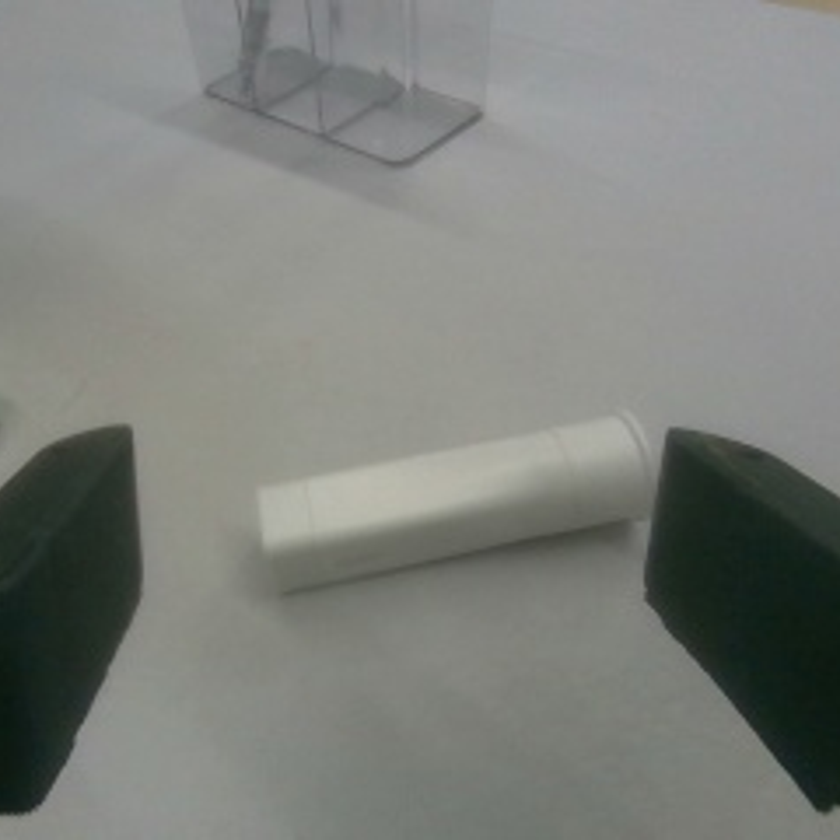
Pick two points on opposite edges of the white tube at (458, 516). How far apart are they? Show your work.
True size ≈ 2.3 cm
Edge pixels: (446, 453), (466, 552)
Size in pixels = √((466 − 446)² + (552 − 453)²) = 101 px
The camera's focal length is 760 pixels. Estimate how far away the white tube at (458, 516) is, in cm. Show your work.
Depth = focal length × true size / size in pixels = 760 × 2.3 / 101 = 17.3 cm
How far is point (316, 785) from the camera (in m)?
0.15
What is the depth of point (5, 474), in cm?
21.5
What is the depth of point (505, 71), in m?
0.35
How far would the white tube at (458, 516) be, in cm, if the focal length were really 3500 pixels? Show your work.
Depth = focal length × true size / size in pixels = 3500 × 2.3 / 101 = 79.7 cm
